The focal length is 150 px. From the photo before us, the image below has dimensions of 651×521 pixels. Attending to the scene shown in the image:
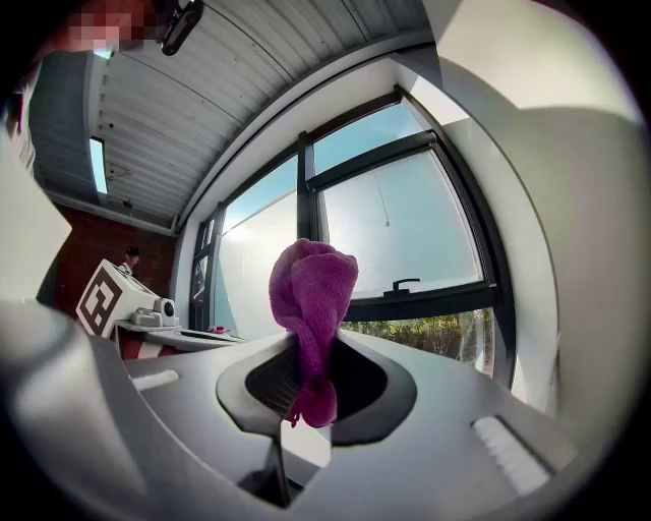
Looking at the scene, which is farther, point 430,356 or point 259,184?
point 259,184

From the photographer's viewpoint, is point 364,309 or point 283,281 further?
point 364,309

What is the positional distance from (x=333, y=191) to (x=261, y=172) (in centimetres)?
112.3

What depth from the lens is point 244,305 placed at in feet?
4.246

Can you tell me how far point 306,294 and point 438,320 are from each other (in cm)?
81.5

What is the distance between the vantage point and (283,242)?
116.7 centimetres

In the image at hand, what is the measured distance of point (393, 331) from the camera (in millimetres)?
711

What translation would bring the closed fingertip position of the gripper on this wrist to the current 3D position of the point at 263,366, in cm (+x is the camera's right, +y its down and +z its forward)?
(-2.1, -0.2, -4.5)

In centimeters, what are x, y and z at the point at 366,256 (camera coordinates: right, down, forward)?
(23.4, -0.3, 80.8)

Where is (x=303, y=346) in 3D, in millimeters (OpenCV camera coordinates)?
(-12, 56, 88)

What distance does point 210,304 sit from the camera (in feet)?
5.236

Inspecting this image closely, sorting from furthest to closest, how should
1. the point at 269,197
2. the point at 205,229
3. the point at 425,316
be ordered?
the point at 205,229 → the point at 269,197 → the point at 425,316

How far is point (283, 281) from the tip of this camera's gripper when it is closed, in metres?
0.042

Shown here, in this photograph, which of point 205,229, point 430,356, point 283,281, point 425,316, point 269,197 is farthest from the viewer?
point 205,229

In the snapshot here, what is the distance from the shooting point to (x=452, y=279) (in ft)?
1.870

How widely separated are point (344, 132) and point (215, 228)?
6.618 ft

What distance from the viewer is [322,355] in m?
0.089

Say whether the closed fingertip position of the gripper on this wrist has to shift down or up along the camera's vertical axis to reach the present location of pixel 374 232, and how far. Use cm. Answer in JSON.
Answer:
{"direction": "up", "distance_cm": 18.9}

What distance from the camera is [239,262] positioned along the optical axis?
1473mm

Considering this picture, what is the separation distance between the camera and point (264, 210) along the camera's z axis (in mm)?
1414

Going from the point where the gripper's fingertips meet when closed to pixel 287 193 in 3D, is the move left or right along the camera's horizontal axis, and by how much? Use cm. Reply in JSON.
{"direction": "left", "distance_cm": 30.6}

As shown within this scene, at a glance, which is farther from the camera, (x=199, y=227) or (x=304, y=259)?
(x=199, y=227)

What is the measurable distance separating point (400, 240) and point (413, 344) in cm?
53.1

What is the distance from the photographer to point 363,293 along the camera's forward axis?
0.778 meters

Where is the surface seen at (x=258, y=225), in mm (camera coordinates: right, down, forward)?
(-618, -310, 1411)

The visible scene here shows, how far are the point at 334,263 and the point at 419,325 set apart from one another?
793mm

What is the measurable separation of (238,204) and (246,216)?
0.402 m
